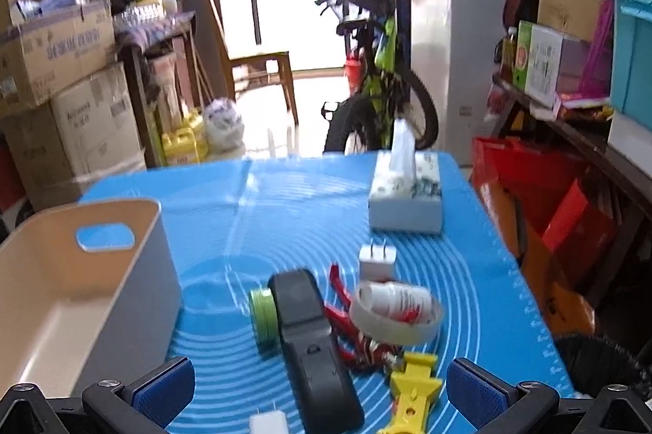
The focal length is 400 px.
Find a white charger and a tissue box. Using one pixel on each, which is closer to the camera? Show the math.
White charger: pixel (376, 260), depth ≈ 38.2 cm
Tissue box: pixel (394, 208), depth ≈ 47.0 cm
Depths: 38.2 < 47.0
Answer: white charger
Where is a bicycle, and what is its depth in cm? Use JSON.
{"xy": [388, 92], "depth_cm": 103.7}
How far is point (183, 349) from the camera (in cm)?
36.6
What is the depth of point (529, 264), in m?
0.69
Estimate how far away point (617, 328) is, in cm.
66.8
